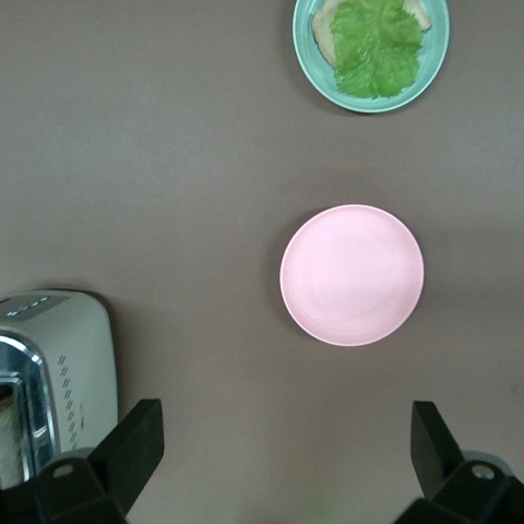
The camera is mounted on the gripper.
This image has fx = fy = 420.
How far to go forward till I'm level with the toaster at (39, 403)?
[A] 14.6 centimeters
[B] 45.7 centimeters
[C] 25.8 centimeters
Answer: [C] 25.8 centimeters
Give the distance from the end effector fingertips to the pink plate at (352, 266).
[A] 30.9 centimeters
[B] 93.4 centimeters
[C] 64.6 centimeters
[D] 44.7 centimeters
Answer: [D] 44.7 centimeters
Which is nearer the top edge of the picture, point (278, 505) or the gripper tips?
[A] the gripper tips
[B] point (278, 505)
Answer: [A] the gripper tips
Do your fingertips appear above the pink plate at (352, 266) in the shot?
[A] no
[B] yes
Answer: [A] no
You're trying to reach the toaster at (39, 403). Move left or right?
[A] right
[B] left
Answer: [B] left
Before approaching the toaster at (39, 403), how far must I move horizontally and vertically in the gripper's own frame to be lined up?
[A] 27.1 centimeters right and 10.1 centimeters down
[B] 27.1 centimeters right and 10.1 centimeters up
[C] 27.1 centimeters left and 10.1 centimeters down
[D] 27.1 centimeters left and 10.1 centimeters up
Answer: [C] 27.1 centimeters left and 10.1 centimeters down
